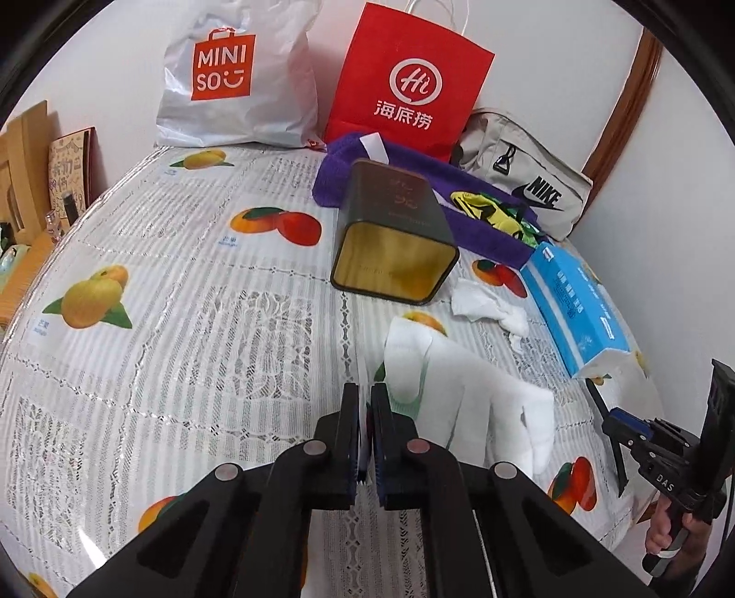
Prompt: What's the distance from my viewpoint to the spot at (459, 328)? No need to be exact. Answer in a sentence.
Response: The estimated depth of the spot at (459, 328) from the camera is 9 inches.

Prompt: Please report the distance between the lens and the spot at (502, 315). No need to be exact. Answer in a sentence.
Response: The spot at (502, 315) appears at a camera distance of 9 inches.

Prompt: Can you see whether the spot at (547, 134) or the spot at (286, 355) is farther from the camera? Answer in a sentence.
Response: In this photo, of the spot at (547, 134) and the spot at (286, 355), the more distant one is the spot at (547, 134).

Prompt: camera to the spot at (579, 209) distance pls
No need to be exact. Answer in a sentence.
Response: From the lens, the spot at (579, 209) is about 18 inches away.

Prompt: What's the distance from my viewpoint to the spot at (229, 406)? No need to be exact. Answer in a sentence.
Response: In camera coordinates, the spot at (229, 406) has a depth of 5 inches.

